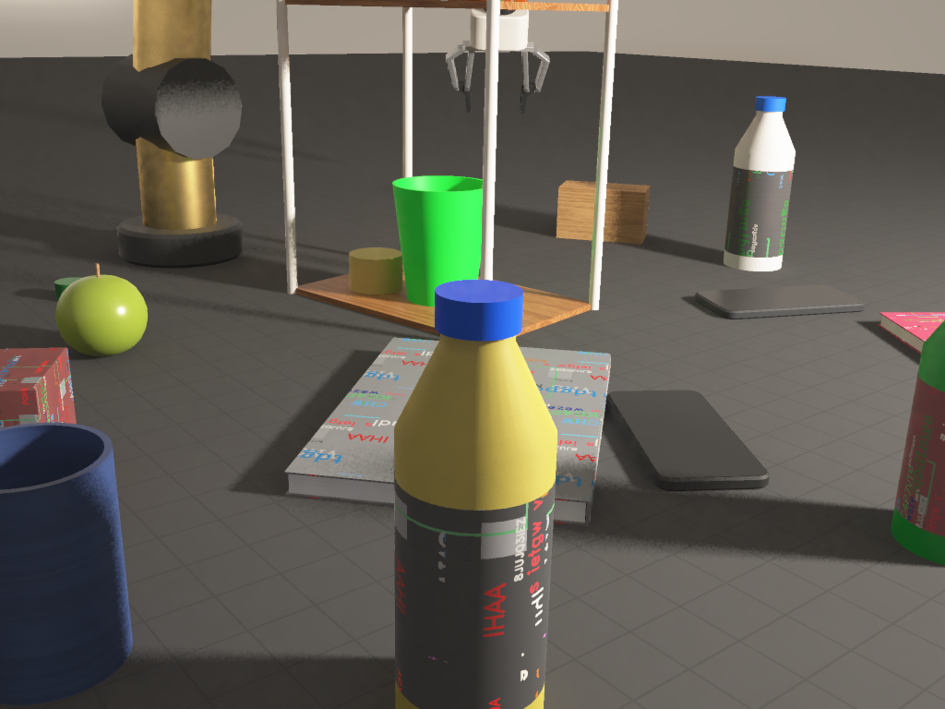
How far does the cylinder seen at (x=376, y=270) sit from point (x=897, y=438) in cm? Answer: Roughly 47.2 cm in a straight line.
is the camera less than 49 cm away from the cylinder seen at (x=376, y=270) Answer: nope
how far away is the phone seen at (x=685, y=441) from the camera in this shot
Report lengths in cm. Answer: Maybe 62.1 cm.
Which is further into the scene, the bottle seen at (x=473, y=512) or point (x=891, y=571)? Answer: Point (x=891, y=571) is the farther one.
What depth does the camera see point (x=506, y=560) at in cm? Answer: I'd say 34.4 cm.
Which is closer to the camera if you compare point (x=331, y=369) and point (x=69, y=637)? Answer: Point (x=69, y=637) is in front.
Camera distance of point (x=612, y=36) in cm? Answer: Depth: 84.2 cm.
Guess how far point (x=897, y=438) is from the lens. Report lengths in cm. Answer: I'd estimate 65.4 cm.
